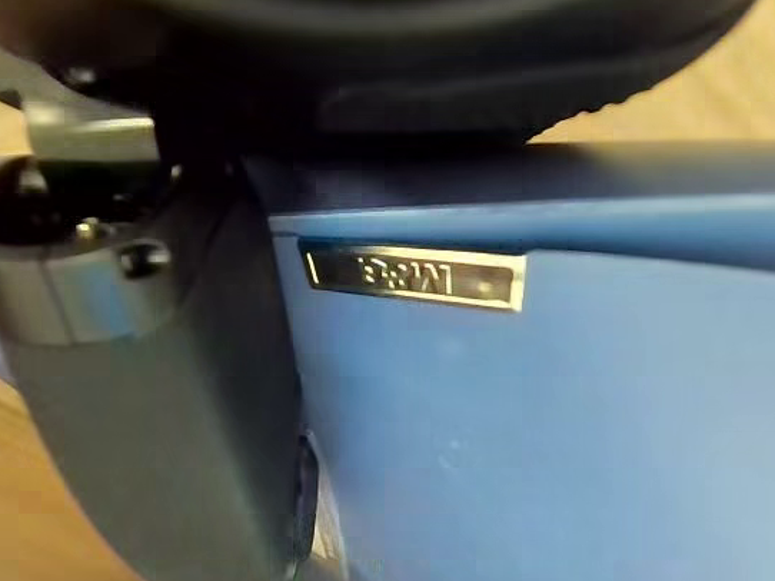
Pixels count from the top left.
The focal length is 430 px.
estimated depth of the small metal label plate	65 mm
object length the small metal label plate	34 mm
